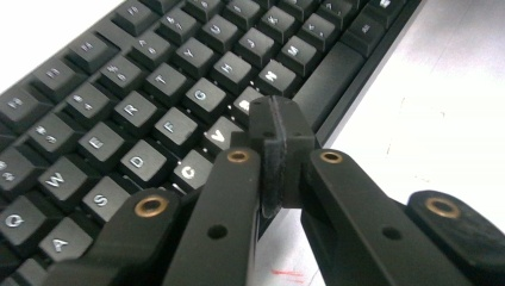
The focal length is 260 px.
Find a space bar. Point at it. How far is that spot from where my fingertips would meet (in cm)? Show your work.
Where the fingertips would meet: at (264, 131), depth ≈ 10.8 cm
Space bar: at (330, 76), depth ≈ 12.3 cm
Forward = object depth - fingertip depth = 12.3 - 10.8 = 1.5 cm
Right of the fingertips ≈ 3.2 cm
Down from the fingertips ≈ -2.7 cm
Total distance = √(forward² + right² + down²) = √(1.5² + 3.2² + (-2.7)²) = 4.4 cm
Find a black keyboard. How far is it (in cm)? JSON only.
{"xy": [148, 89], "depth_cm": 11.7}
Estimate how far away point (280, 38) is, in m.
0.130
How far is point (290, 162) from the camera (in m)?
0.078
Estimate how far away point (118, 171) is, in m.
0.105
